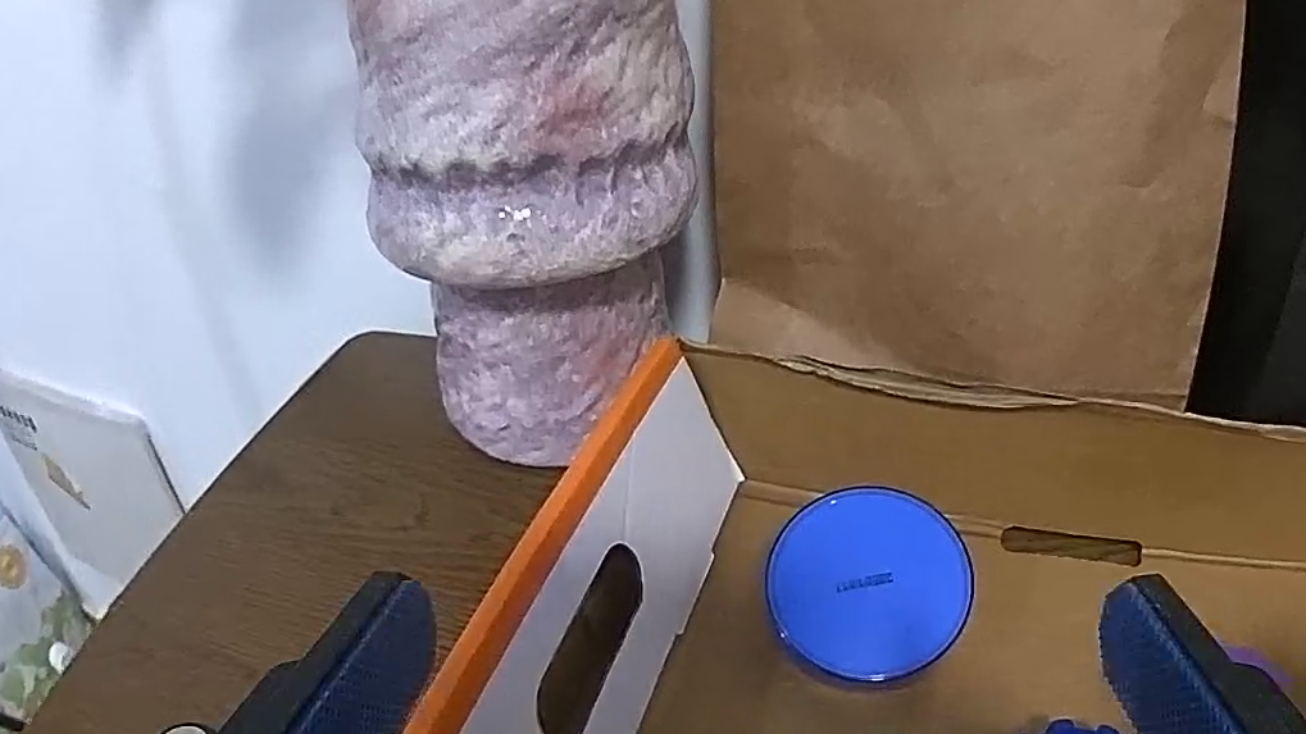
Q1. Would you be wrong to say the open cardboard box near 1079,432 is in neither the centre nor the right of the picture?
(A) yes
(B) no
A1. A

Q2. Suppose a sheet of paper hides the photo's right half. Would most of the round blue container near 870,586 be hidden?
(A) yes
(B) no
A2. A

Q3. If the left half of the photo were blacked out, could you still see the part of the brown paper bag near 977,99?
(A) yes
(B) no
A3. A

